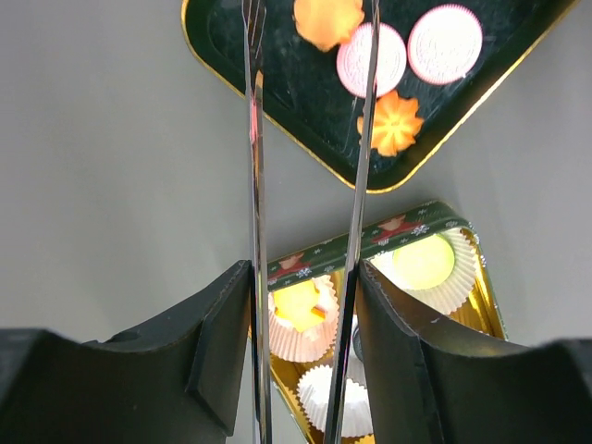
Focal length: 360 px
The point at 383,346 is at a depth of 9.6 centimetres.
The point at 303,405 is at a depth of 30.8 centimetres.
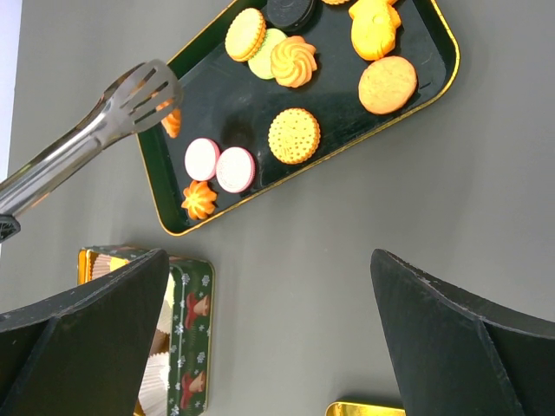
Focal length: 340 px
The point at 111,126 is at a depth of 25.7 centimetres.
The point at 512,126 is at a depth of 22.4 centimetres.
